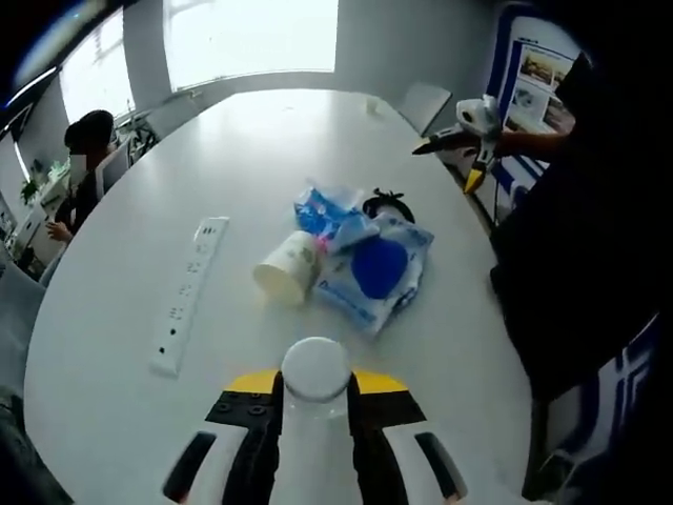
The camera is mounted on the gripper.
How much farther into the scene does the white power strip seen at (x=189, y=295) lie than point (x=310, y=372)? Roughly 9.0 inches.
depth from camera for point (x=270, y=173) Roughly 20.4 inches from the viewpoint.
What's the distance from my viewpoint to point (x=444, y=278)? Roughly 13.8 inches.
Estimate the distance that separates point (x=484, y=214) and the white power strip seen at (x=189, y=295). About 88.5 inches, straight-line.
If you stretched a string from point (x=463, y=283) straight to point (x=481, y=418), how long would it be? Close to 9.3 inches.
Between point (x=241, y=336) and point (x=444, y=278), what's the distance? ~13.4 inches
